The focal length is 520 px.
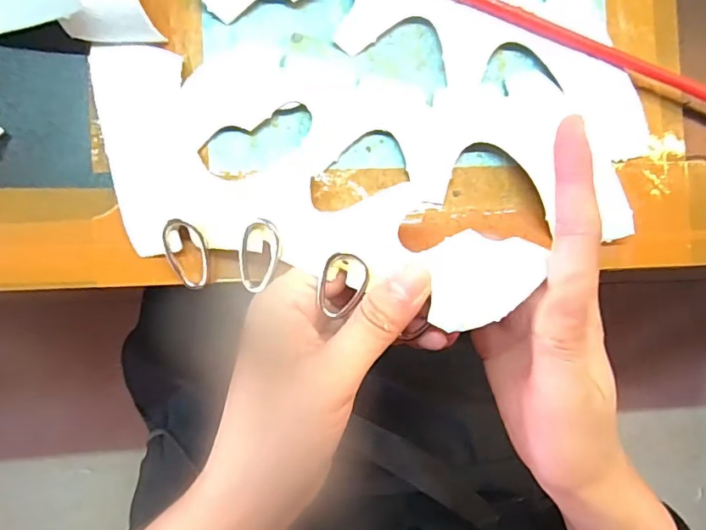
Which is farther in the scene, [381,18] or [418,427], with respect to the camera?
[418,427]

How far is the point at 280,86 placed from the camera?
0.253 meters

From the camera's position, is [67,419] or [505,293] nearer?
[505,293]

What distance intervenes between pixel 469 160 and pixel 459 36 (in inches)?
2.39

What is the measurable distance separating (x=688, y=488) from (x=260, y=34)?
1212mm

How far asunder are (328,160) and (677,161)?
185mm

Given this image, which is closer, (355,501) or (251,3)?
(251,3)

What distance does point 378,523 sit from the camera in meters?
0.342

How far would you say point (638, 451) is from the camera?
1.039m

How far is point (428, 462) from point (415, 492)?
0.023 m

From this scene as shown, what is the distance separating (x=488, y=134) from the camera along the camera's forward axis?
0.821ft

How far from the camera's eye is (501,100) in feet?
0.838

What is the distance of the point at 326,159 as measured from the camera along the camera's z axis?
0.253 meters

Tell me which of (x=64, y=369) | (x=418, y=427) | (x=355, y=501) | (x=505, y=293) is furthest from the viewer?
(x=64, y=369)

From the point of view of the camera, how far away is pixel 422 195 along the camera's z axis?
0.255 m

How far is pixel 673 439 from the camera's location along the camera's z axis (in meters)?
1.018

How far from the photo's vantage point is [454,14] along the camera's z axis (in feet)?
0.838

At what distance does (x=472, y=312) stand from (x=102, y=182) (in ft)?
0.585

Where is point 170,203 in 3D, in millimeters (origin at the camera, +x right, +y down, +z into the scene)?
(-79, -27, 242)

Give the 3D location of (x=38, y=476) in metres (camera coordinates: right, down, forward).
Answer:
(-0.544, 0.372, 0.971)

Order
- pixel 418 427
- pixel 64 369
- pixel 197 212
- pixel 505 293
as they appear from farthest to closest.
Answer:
1. pixel 64 369
2. pixel 418 427
3. pixel 197 212
4. pixel 505 293

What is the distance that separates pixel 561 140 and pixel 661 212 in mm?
112

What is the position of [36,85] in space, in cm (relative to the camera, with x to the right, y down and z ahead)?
(-14.2, -8.1, 25.5)
